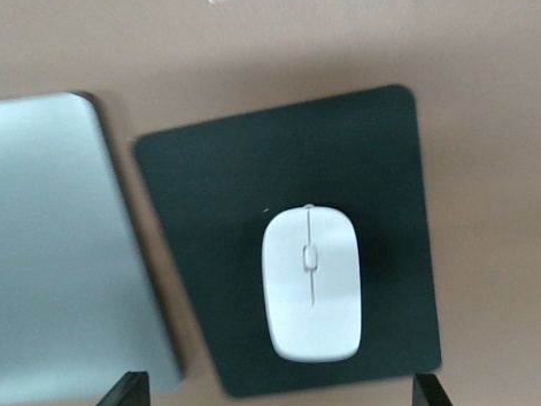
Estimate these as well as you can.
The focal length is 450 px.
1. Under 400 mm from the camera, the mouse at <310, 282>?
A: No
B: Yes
B
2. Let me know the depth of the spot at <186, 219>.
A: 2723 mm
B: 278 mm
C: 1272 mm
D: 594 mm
B
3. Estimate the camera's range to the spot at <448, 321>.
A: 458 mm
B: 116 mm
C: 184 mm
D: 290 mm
D
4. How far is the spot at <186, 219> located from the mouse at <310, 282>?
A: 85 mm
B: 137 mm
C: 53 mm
A
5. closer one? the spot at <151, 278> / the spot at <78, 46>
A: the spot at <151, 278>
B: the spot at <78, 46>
B
